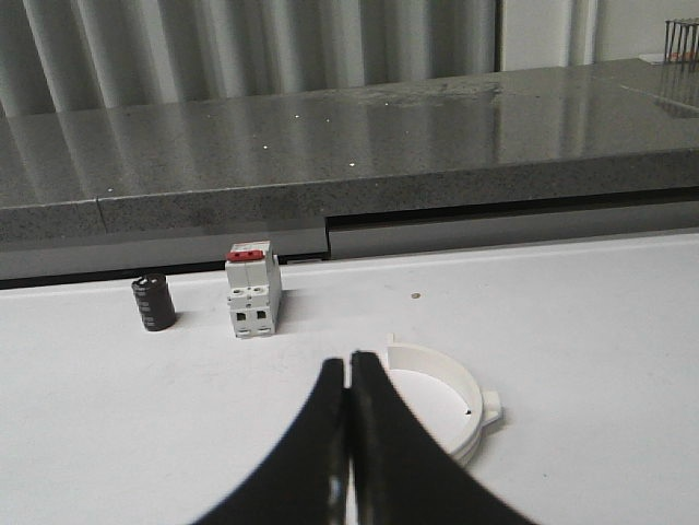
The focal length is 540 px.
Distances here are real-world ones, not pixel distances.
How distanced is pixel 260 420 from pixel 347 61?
843mm

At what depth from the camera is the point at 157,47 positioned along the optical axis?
1.046 m

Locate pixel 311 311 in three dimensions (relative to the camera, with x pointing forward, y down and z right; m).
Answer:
(0.507, 0.058, -0.032)

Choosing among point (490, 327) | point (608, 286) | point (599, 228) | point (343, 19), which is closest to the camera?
point (490, 327)

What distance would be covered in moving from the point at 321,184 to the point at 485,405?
28.5cm

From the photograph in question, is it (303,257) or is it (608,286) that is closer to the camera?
(608,286)

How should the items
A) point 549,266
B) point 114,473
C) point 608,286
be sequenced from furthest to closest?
1. point 549,266
2. point 608,286
3. point 114,473

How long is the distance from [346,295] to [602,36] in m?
0.876

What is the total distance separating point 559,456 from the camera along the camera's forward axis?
33.0 centimetres

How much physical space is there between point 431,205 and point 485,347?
0.182 metres

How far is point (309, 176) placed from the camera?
57.0cm

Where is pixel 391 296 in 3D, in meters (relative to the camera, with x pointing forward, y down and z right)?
(0.518, 0.045, 0.044)

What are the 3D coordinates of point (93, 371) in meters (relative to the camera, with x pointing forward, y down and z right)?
(0.454, 0.102, -0.212)

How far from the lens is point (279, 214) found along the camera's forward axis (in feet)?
1.860

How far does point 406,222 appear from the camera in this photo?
0.592 metres

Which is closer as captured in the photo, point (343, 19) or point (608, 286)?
point (608, 286)

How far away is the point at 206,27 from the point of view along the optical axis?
105.0cm

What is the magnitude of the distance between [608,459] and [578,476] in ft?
0.080

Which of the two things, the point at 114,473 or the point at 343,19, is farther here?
the point at 343,19

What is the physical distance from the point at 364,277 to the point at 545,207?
0.703 feet

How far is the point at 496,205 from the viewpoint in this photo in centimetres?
59.4

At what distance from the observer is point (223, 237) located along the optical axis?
589 mm

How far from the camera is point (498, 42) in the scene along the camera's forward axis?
3.522ft
